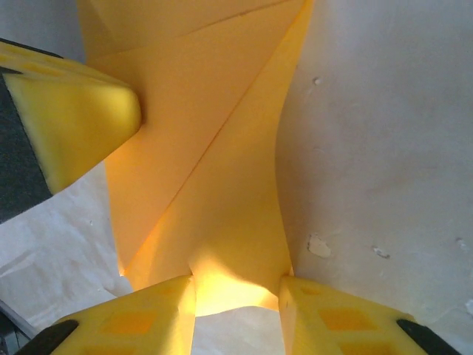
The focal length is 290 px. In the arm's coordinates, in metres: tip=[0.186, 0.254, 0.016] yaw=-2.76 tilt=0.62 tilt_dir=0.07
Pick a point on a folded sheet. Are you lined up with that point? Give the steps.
Folded sheet: at (214, 185)
Where the gripper would land if lowered vertically: (248, 281)
Error right in the image ≈ -0.014 m
Error up in the image ≈ 0.032 m
Image right, in the arm's axes = (cos(yaw), sin(yaw)) = (cos(-2.76), sin(-2.76)) = (-0.928, -0.372)
Image up, in the arm's axes = (-sin(yaw), cos(yaw)) = (0.372, -0.928)
Move = error right × image right + error up × image up = -0.014 × (-0.928, -0.372) + 0.032 × (0.372, -0.928) = (0.025, -0.024) m
Target = tip + move = (0.186, 0.254) + (0.025, -0.024) = (0.211, 0.230) m
Distance to move = √(0.025² + (-0.024)²) = 0.035 m
Lined up (within 0.02 m)? 0.035 ≥ 0.02, so no
